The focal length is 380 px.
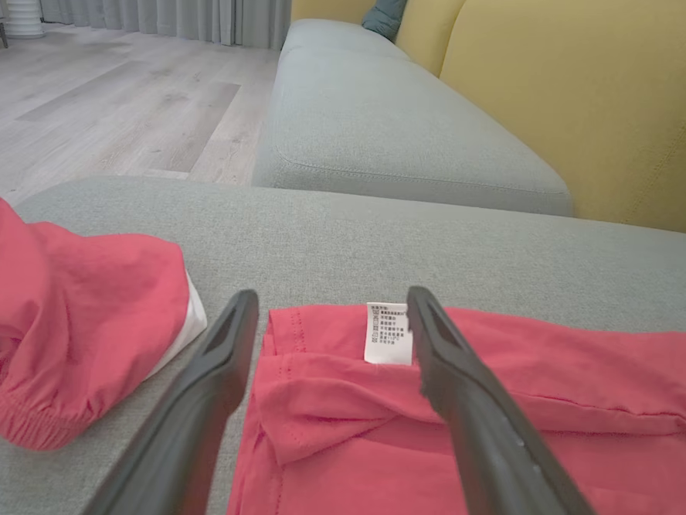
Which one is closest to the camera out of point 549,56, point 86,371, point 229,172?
point 86,371

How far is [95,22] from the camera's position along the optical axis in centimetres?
305.8

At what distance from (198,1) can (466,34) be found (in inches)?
107.83

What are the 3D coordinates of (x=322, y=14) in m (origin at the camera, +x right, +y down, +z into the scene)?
(-0.133, -1.572, 2.445)

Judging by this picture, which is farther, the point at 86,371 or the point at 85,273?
the point at 85,273

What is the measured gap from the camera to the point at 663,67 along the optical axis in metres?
0.578

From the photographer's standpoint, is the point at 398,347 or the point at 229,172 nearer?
the point at 398,347

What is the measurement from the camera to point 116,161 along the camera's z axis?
1200 mm

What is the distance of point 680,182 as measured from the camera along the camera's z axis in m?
0.588

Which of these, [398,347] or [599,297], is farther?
[599,297]

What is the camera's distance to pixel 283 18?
125.76 inches

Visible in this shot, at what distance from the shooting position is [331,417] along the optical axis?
18.4 cm

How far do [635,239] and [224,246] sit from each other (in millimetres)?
461

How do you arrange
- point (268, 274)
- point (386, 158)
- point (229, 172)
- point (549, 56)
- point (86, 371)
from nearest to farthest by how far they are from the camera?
point (86, 371) < point (268, 274) < point (386, 158) < point (549, 56) < point (229, 172)

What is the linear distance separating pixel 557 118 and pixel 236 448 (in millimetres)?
879

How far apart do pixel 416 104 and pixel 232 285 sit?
2.360 feet

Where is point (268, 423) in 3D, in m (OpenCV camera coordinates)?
(-0.034, 0.075, 0.167)

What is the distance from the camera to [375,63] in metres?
1.244

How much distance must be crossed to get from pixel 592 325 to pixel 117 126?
5.452ft

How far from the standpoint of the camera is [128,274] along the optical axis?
220 millimetres

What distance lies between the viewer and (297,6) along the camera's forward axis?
2.449 meters

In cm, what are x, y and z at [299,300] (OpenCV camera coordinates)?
(-3.1, 3.1, 26.6)

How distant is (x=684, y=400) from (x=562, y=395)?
8.0 centimetres
